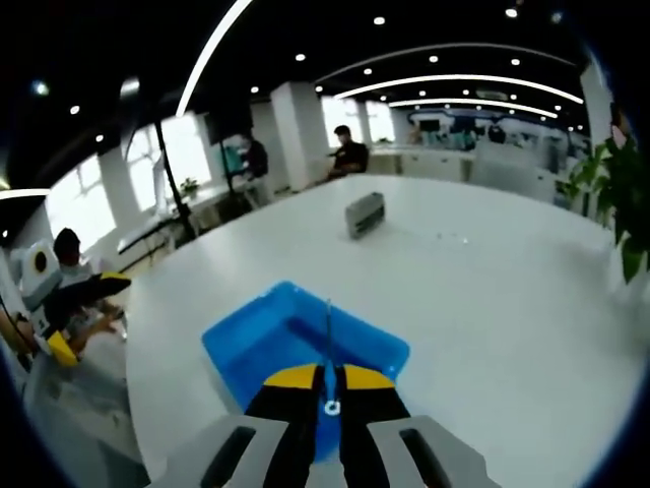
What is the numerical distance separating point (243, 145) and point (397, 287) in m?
2.33

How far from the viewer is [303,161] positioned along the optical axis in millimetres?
3614

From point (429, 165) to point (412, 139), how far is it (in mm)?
2985

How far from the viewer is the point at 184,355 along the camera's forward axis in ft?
0.75

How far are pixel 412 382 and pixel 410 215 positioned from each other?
0.43 meters

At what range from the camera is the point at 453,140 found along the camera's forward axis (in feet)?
12.14

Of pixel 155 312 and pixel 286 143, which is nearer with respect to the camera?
pixel 155 312

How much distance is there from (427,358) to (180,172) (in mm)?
4367

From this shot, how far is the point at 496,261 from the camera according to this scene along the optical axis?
28.6 centimetres

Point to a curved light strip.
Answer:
(206, 56)

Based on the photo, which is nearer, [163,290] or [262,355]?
[262,355]

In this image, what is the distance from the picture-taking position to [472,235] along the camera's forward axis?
37.4cm

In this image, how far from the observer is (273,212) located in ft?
2.38

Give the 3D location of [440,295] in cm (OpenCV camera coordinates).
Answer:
(14.9, 4.7, 25.8)

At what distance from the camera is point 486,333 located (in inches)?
7.30

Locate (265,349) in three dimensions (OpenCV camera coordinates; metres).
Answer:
(-0.072, 0.102, 0.227)

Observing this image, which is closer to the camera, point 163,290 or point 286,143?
point 163,290

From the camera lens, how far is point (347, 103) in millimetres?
4405
